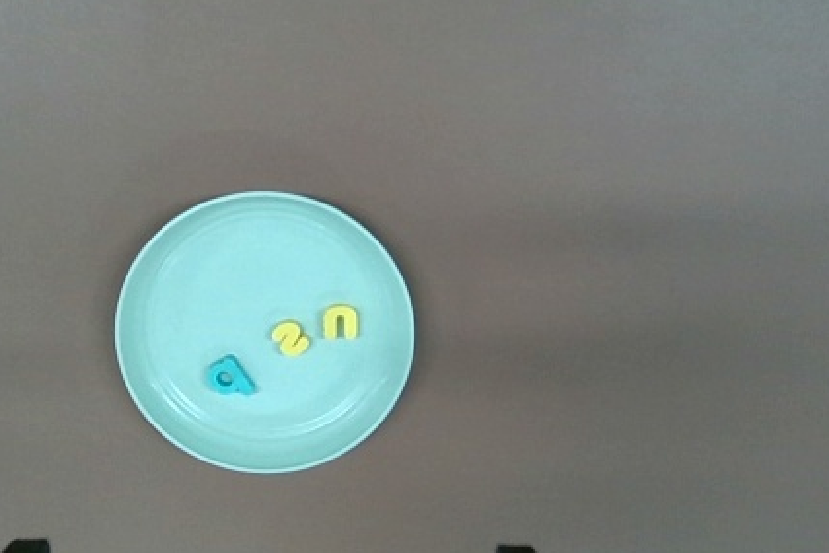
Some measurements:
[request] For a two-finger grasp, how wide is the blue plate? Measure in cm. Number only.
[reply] 19.6
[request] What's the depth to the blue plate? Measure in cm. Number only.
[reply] 51.7
